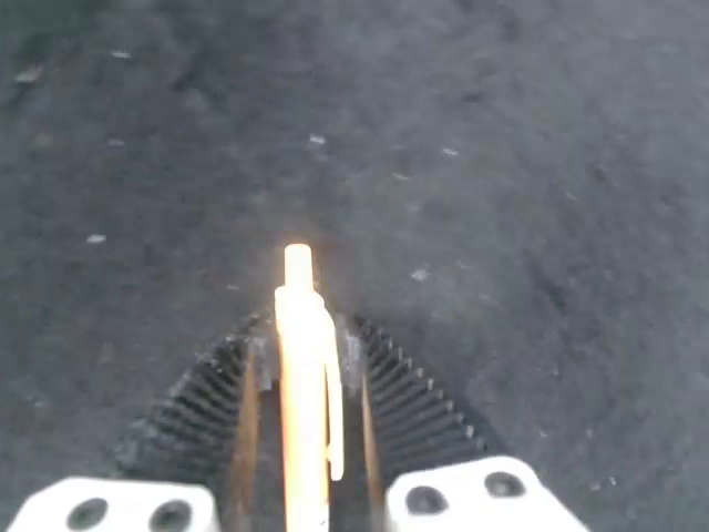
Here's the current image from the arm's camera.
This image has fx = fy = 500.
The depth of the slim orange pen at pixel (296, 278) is 119 millimeters.
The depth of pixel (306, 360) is 117 millimeters.
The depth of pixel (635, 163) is 120 millimeters.
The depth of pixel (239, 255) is 117 millimeters.
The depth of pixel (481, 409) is 134 millimeters.
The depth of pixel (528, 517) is 72 millimeters.
